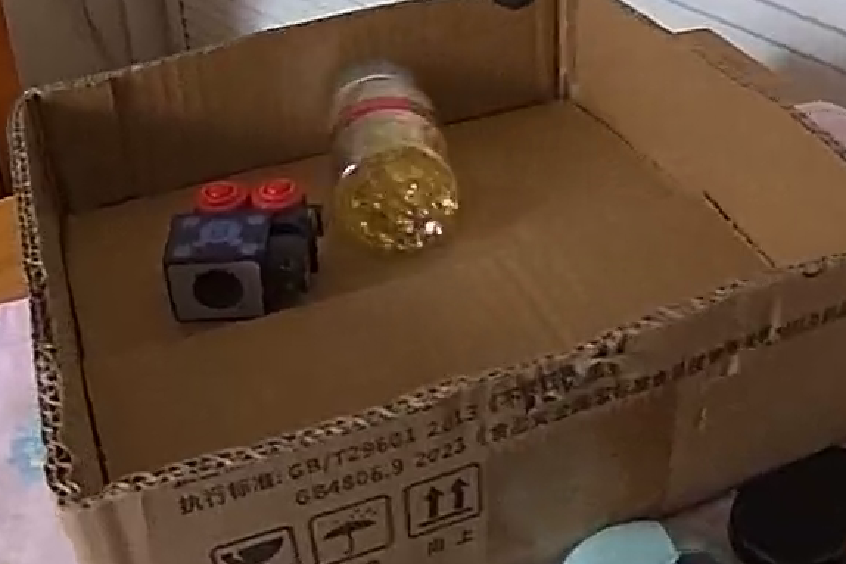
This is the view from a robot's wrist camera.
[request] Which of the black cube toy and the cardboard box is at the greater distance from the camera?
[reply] The black cube toy.
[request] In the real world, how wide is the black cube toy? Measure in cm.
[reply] 5.3 centimetres.
